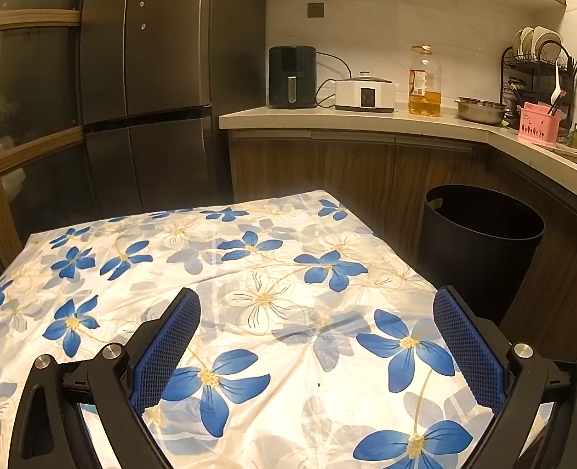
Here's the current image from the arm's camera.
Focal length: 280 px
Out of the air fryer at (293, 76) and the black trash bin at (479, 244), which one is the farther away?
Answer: The air fryer.
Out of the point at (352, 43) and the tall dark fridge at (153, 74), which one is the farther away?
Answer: The point at (352, 43).
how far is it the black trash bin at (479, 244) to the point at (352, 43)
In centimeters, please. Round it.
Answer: 130 centimeters.
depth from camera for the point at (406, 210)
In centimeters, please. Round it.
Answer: 98 centimeters.
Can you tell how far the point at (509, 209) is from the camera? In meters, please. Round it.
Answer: 0.42 meters.
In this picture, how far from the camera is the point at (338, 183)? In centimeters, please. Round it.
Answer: 99 centimeters.
